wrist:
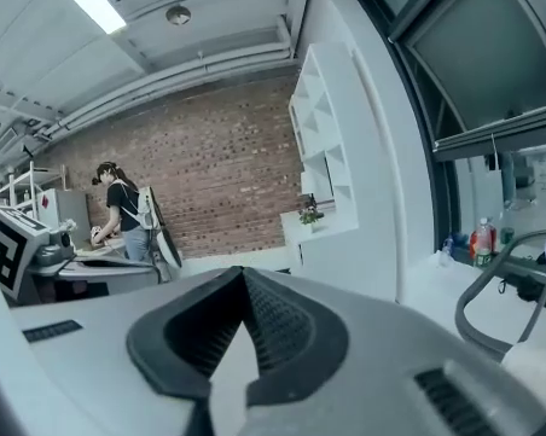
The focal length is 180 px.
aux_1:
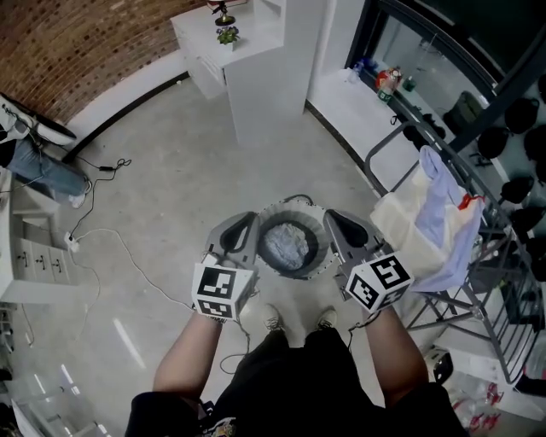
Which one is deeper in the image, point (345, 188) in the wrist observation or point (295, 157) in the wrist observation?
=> point (295, 157) in the wrist observation
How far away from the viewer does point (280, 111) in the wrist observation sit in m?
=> 1.92
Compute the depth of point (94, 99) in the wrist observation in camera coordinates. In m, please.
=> 1.57
